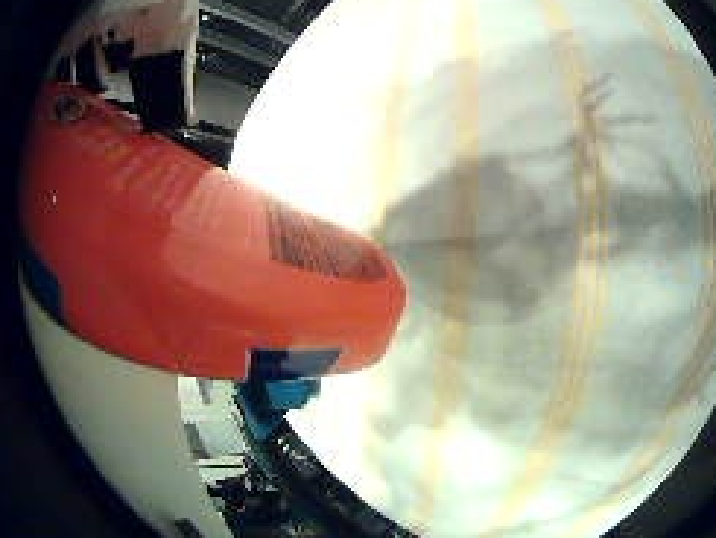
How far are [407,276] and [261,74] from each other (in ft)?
13.517

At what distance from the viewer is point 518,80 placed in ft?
0.262

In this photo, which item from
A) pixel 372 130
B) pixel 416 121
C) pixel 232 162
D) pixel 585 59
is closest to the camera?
pixel 585 59

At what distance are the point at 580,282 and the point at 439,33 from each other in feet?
0.733

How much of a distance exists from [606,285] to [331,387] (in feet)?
0.805

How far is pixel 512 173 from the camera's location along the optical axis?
9.3cm

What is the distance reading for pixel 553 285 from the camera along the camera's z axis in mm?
83

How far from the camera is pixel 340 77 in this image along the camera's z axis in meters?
0.213

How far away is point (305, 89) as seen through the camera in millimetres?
285

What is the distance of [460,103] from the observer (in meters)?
0.112

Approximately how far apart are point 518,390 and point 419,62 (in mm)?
251

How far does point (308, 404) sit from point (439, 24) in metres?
0.439

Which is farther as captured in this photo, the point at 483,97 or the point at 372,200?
the point at 372,200

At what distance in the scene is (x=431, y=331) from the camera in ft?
0.451

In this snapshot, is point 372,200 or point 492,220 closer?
point 492,220

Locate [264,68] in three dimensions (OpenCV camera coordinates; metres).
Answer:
(-1.662, -2.875, 2.485)

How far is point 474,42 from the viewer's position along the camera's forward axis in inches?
3.73

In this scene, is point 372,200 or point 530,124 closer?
point 530,124

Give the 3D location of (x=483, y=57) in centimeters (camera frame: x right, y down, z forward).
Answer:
(8.1, -14.7, 9.3)

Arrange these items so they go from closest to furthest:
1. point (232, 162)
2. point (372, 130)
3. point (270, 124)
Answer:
point (372, 130)
point (270, 124)
point (232, 162)

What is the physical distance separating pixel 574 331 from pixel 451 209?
0.321 ft

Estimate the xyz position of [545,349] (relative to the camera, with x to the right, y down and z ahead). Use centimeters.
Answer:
(9.0, 4.7, 8.6)

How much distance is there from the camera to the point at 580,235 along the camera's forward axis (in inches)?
2.80
